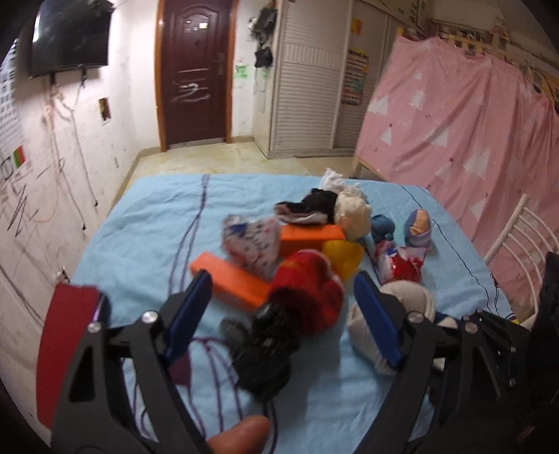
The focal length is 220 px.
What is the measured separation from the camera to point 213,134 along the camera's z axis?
2411 mm

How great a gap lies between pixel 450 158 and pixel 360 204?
1393 millimetres

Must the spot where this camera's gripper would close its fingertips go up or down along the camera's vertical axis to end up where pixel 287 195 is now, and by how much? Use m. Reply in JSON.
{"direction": "up", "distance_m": 0.071}

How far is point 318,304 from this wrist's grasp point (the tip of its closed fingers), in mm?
31

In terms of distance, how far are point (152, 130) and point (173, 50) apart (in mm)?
977

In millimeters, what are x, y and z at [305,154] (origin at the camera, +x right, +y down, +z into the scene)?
(249, -734, 2323)

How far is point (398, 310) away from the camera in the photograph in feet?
0.241

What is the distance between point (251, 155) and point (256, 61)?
102.3cm

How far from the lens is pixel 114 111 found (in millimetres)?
1253

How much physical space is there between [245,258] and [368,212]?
0.140 meters

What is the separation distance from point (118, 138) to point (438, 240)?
87.41 inches

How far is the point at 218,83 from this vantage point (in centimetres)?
202.2

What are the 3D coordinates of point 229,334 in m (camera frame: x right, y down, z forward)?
(-0.032, 0.068, 0.113)

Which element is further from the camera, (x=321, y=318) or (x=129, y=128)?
(x=129, y=128)

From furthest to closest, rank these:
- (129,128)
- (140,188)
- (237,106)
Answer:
(237,106) > (129,128) > (140,188)

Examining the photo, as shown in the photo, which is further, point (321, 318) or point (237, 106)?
point (237, 106)

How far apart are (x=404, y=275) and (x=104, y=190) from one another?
68.63 inches

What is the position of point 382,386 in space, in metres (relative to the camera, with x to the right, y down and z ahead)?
(0.078, 0.130, 0.118)

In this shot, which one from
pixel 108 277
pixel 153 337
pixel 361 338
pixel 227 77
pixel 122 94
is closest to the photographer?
pixel 153 337

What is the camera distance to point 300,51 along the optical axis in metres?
1.549

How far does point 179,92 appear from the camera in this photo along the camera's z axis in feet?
6.293

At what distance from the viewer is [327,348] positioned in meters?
0.146

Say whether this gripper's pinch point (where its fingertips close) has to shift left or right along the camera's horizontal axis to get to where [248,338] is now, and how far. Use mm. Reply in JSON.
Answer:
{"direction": "left", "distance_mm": 20}

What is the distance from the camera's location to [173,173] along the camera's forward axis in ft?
6.035

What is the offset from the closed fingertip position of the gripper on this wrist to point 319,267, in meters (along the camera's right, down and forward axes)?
(0.029, 0.002, 0.032)

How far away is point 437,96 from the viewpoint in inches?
41.15

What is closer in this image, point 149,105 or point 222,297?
point 222,297
